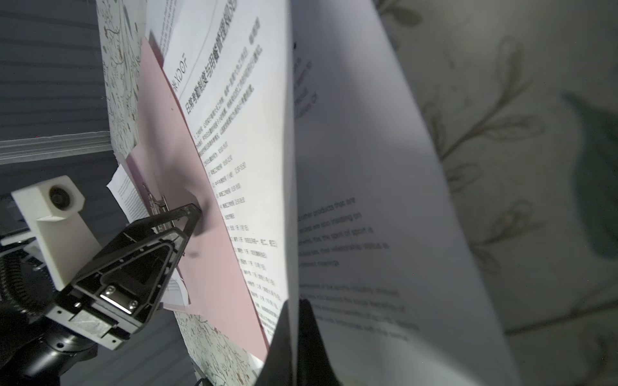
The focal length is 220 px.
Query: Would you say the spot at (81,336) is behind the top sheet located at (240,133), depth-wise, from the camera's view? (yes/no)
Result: yes
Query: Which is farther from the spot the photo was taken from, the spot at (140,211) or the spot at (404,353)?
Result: the spot at (140,211)
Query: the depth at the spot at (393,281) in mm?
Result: 88 mm
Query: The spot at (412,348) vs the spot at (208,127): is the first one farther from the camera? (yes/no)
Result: no
